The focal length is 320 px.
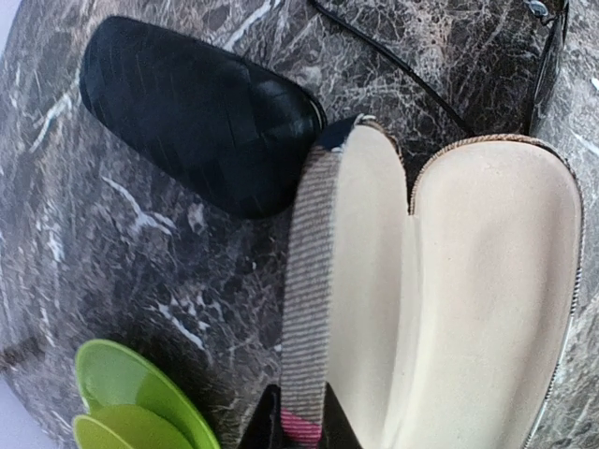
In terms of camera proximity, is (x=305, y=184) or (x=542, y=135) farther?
(x=542, y=135)

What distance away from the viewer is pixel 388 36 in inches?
4.83

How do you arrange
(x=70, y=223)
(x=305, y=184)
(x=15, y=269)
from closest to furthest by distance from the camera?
1. (x=305, y=184)
2. (x=70, y=223)
3. (x=15, y=269)

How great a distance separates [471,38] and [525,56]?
27 millimetres

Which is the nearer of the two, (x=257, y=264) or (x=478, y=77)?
(x=478, y=77)

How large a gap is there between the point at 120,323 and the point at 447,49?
25.9 cm

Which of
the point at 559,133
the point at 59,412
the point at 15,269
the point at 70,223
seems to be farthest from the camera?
the point at 59,412

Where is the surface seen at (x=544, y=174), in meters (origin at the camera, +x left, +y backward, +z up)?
(-0.077, -0.076, 0.016)

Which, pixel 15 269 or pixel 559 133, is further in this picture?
pixel 15 269

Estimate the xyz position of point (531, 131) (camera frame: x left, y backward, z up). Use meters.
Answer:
(-0.104, -0.108, 0.041)

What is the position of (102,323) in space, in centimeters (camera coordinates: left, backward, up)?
(14.7, -21.2, -7.6)

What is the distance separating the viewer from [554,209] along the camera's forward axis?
0.253ft

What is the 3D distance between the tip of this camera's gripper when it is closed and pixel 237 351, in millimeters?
88

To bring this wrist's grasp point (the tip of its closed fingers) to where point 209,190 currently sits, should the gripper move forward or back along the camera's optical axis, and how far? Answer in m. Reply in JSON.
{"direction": "forward", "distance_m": 0.036}

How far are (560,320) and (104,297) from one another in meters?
0.261

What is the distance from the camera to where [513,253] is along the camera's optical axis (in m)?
0.090

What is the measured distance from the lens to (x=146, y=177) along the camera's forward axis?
175 millimetres

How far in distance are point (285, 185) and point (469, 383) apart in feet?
0.344

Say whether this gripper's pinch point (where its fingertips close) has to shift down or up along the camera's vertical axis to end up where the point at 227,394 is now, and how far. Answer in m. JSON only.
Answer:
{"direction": "down", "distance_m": 0.052}

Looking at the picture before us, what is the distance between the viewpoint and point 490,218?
9.3cm

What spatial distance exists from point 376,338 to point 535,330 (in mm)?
57

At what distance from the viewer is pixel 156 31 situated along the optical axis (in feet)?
0.401

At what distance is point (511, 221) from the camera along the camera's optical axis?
0.292ft

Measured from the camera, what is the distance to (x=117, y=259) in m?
0.194

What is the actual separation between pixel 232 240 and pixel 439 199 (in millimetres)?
102

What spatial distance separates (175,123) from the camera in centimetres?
12.2

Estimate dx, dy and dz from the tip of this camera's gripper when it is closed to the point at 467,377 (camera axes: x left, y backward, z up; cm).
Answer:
(-6.5, -0.8, -0.4)
